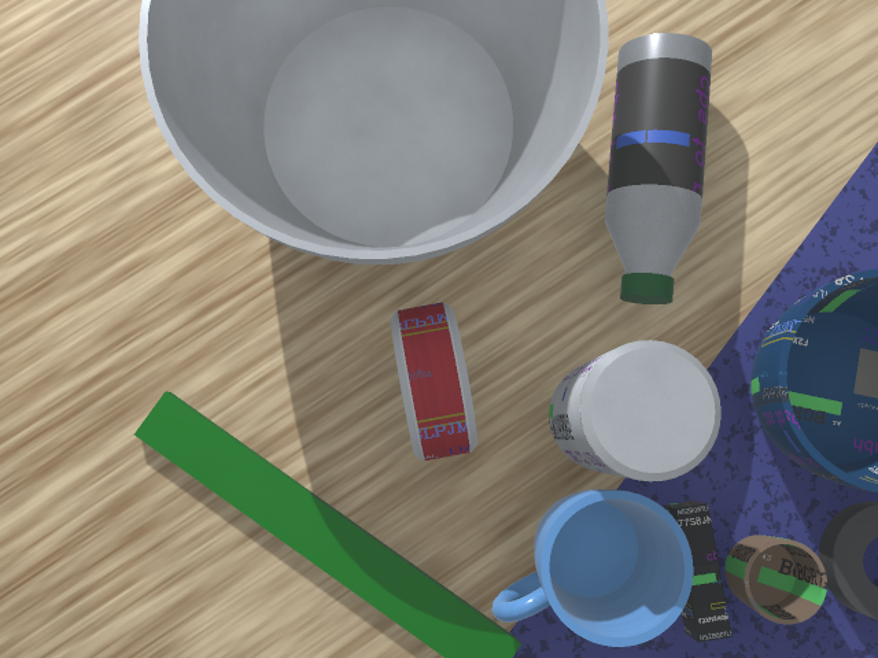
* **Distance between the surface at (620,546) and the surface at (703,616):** 6 centimeters
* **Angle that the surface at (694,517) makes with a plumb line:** 90 degrees
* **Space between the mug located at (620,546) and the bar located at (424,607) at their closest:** 2 centimeters
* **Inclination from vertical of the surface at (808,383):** 90 degrees
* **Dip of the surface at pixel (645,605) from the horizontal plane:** 86 degrees
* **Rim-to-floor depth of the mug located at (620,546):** 8 centimeters
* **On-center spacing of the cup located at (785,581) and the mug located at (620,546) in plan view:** 10 centimeters
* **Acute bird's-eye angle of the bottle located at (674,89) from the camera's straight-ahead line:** 5 degrees
